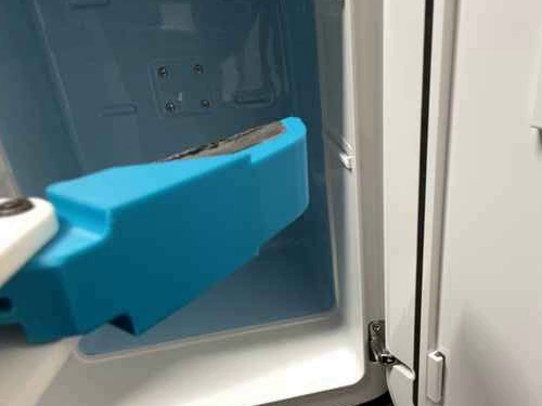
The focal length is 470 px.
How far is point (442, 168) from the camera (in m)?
0.223
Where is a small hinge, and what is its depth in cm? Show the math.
Pixel: (379, 355)
Opposite edges: (371, 322), (384, 364)
Span in pixels = sqrt((384 - 371)**2 + (364 - 322)**2) = 44 px
True span ~ 2.9 cm
Distance from the camera = focal length * true span / span in pixels = 470 * 2.9 / 44 = 31.0 cm
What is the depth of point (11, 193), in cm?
29.8
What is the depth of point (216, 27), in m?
0.399
